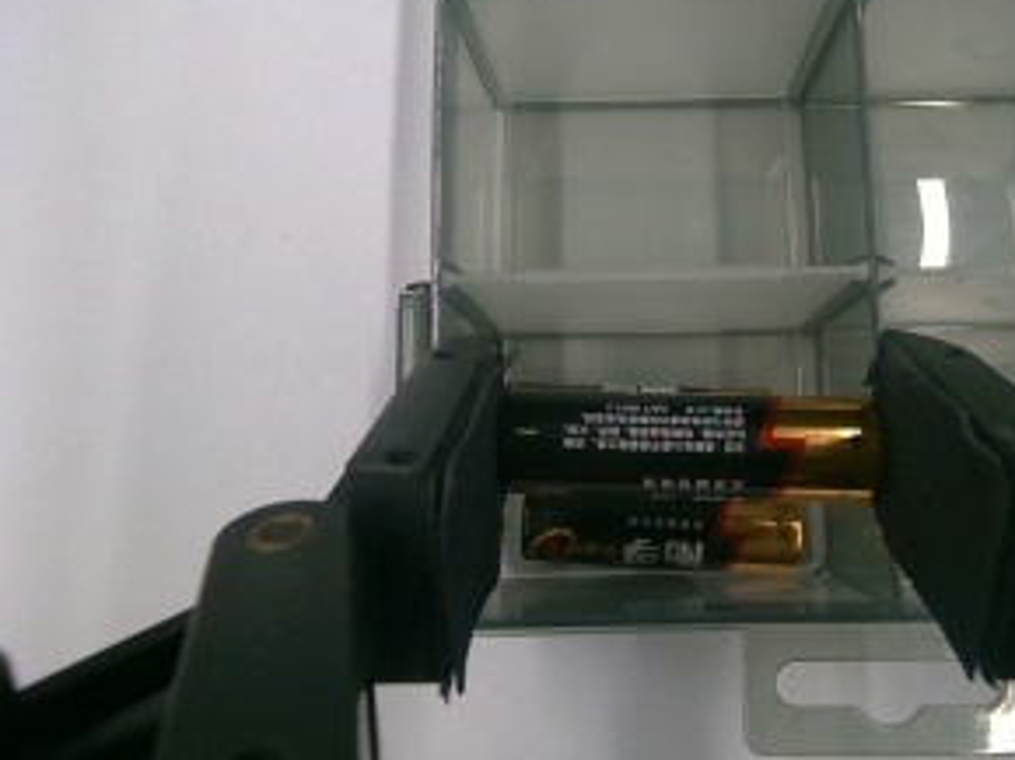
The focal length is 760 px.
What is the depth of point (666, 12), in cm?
12.7
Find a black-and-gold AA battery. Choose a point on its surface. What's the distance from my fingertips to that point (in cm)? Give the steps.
Where the fingertips would meet: at (682, 384), depth: about 11.2 cm
Black-and-gold AA battery: at (645, 443), depth: about 8.4 cm
Ahead = object depth - fingertip depth = 8.4 - 11.2 = -2.8 cm
Right of the fingertips: about -0.6 cm
Down from the fingertips: about 0.5 cm
Distance = sqrt(ahead^2 + right^2 + down^2) = sqrt((-2.8)^2 + (-0.6)^2 + 0.5^2) = 2.9 cm
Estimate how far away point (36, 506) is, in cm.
14.7
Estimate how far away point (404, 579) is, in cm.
6.6
